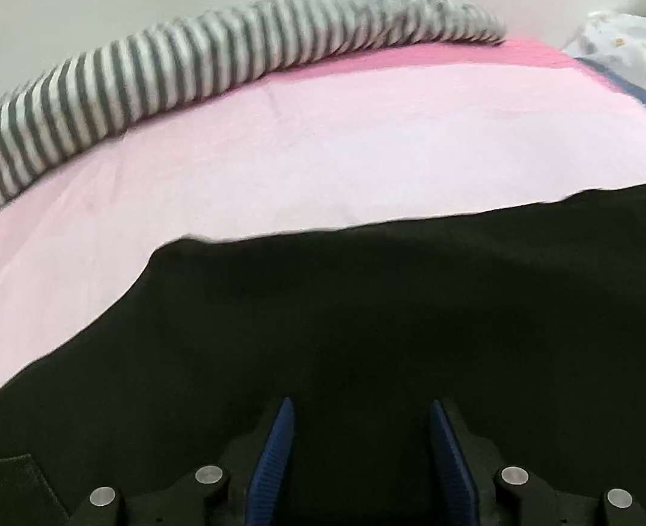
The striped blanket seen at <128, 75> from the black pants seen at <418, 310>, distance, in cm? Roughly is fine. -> 31 cm
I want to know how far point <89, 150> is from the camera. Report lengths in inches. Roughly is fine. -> 11 in
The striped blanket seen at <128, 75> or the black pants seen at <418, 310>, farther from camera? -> the striped blanket
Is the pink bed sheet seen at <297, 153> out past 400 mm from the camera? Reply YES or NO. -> NO
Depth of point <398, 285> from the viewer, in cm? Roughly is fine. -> 14 cm
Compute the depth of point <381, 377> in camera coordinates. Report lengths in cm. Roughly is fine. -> 12 cm
